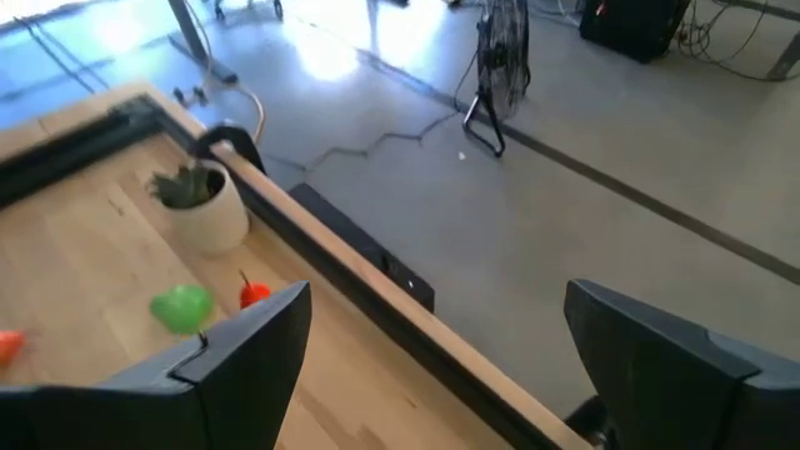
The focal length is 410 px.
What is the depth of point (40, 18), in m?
2.794
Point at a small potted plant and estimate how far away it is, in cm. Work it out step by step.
Position in the image: (195, 193)
Opposite edges: (180, 166), (222, 250)
Size in pixels = sqrt((222 - 180)**2 + (250 - 166)**2) = 94 px
True size ~ 9.9 cm
Depth = focal length * true size / size in pixels = 410 * 9.9 / 94 = 43.2 cm
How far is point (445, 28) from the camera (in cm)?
261.4
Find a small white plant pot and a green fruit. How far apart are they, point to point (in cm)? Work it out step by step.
Small white plant pot: at (209, 225), depth ~ 42.0 cm
Green fruit: at (181, 306), depth ~ 39.3 cm
Difference in the image plane ~ 8.0 cm
Depth difference = 42.0 - 39.3 = 2.7 cm
Total distance = sqrt(difference in the image plane**2 + depth difference**2) = sqrt(8.0**2 + 2.7**2) = 8.4 cm
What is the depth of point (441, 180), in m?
1.734
